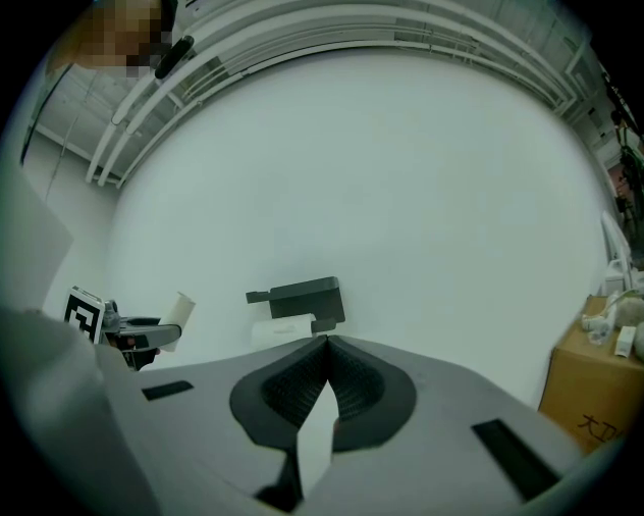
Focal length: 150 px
- Assess if the spot at column 233, row 136 is at a larger distance from the camera than the spot at column 376, row 261.
- yes
- What's the camera's distance to the spot at column 252, row 324? A rough figure will do. Use a full sentence.
- The camera is separated from the spot at column 252, row 324 by 36cm.
- Is the spot at column 425, row 320 at less than 56cm from the camera?
- yes
- Can you see whether the spot at column 386, row 155 or the spot at column 277, row 168 is farther from the camera? Use a full sentence.
- Comparing the spot at column 277, row 168 and the spot at column 386, row 155, the more distant object is the spot at column 277, row 168.
- Estimate how far from the lens the spot at column 238, row 254 is. A rough figure will do. Use a full sentence.
- From the lens, the spot at column 238, row 254 is about 40cm away.
